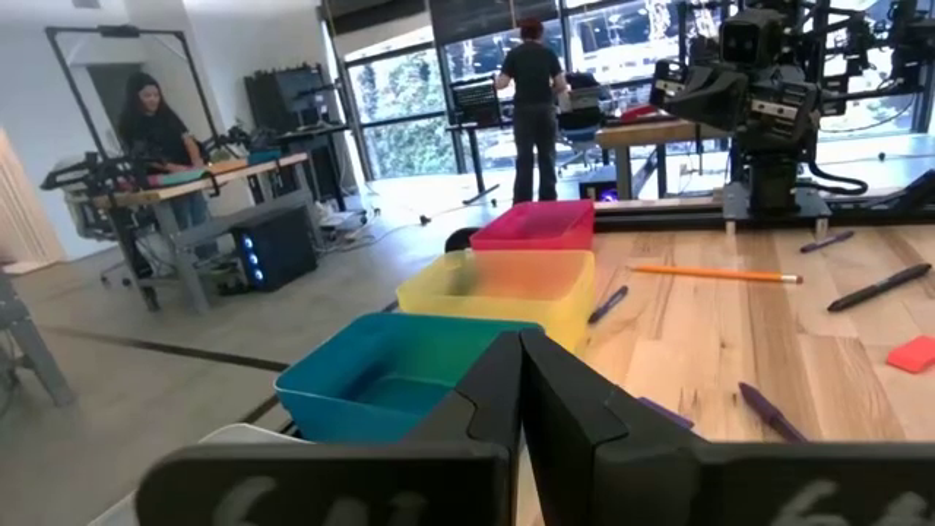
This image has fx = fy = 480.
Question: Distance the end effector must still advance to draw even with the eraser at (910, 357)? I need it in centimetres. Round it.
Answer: 22 cm

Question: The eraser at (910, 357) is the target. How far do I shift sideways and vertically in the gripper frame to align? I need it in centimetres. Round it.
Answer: 32 cm to the right, 13 cm down

